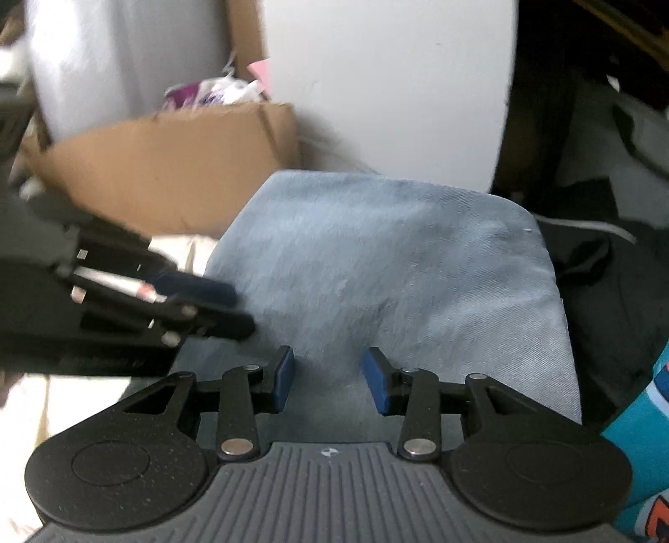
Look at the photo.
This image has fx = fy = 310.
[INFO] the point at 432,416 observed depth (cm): 7.1
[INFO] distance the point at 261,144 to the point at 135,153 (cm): 26.0
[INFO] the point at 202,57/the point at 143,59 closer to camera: point at 143,59
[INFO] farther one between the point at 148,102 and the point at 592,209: point at 148,102
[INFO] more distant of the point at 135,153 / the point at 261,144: point at 135,153
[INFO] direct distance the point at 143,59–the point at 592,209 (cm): 78.4
